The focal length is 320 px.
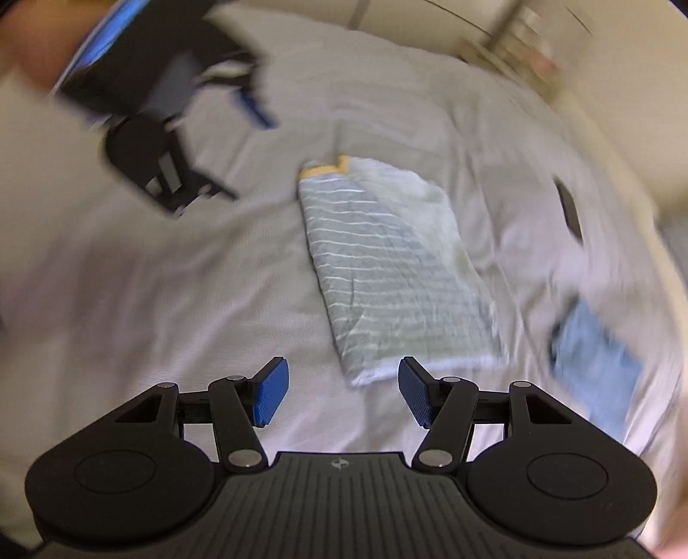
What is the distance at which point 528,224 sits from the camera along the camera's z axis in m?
0.542

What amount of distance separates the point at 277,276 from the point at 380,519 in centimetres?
30.2

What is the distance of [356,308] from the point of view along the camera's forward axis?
13.65 inches

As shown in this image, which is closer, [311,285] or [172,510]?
[172,510]

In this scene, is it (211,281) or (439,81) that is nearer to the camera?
(211,281)

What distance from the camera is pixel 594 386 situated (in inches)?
16.20

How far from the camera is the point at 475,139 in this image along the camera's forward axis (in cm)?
63.2

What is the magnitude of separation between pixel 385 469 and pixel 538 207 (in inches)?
26.96

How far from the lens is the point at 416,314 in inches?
14.73

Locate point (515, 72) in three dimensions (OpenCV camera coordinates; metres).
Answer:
(1.025, -1.290, 1.318)

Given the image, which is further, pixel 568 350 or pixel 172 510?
pixel 568 350

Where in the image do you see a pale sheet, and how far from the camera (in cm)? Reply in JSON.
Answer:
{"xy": [172, 300], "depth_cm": 27.5}

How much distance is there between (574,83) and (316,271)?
5.981 feet

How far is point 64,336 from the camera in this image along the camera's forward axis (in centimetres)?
21.6

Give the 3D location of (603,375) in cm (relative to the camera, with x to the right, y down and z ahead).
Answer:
(49.1, 15.0, 43.3)

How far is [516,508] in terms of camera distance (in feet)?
0.129

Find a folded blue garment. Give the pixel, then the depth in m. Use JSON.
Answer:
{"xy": [598, 356], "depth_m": 0.449}

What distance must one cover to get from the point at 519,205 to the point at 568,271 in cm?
17.1

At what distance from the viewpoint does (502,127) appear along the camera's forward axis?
0.656m
